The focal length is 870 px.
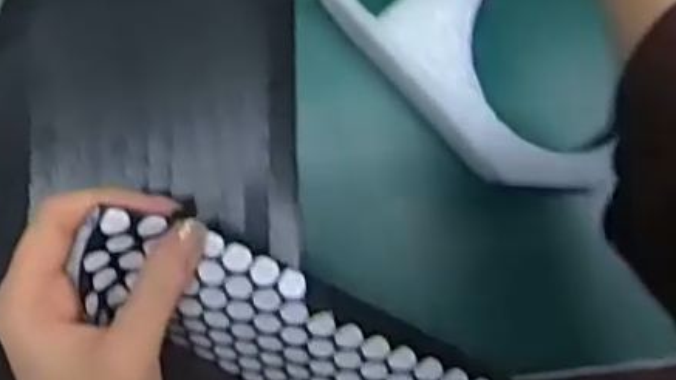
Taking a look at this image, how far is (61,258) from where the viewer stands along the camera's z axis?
288 mm

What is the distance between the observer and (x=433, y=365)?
32.0 centimetres

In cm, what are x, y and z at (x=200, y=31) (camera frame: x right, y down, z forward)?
(-5.8, -6.6, 35.7)

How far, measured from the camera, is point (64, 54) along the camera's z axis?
1.150 feet

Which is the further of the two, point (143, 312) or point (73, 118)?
point (73, 118)

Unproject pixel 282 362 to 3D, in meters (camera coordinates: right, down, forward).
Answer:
(-0.021, 0.063, 0.327)

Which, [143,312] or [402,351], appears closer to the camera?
[143,312]

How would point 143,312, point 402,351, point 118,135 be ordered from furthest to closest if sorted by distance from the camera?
point 118,135, point 402,351, point 143,312

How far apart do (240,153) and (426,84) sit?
0.079m

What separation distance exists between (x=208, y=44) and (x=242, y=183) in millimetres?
60

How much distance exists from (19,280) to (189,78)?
11.4 centimetres

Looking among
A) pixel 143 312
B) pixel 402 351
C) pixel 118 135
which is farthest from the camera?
pixel 118 135

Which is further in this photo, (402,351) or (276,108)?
(276,108)

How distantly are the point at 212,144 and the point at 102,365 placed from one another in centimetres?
10.7

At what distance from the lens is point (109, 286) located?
302 millimetres

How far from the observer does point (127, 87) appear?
1.159 feet

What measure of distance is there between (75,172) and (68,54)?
5.0 cm

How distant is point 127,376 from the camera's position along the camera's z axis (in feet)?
0.928

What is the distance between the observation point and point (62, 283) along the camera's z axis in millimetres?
290

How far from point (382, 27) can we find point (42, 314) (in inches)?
6.37

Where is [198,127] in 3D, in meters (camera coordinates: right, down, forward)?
(-0.057, -0.026, 0.354)

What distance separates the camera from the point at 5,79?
0.347 m

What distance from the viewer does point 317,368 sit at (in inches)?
12.85
